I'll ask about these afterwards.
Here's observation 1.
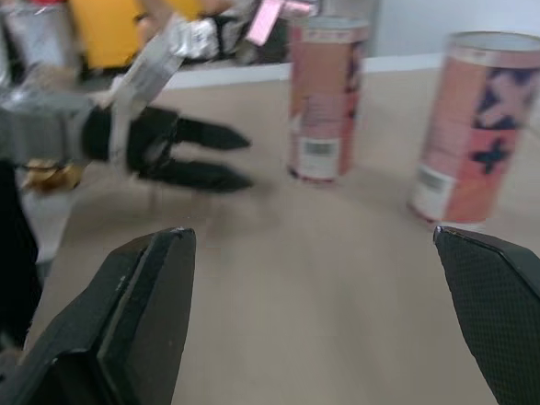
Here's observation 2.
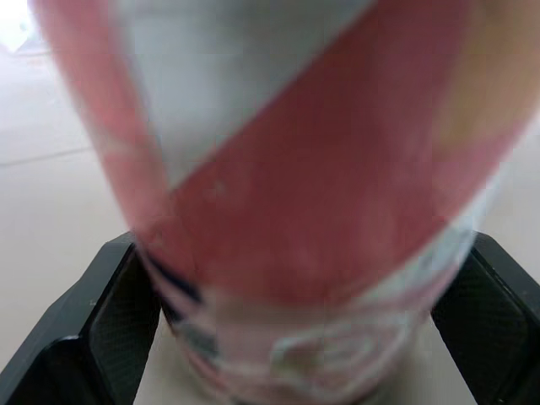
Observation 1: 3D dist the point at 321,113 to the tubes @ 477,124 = 0.128 meters
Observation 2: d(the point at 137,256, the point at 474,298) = 0.072 meters
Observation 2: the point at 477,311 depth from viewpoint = 0.067 meters
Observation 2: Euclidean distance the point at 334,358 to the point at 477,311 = 0.032 meters
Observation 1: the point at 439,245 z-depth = 0.099 meters
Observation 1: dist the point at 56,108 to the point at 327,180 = 0.253 meters
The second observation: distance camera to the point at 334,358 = 0.062 meters
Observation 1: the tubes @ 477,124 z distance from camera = 0.249 meters
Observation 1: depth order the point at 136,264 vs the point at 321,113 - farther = the point at 321,113
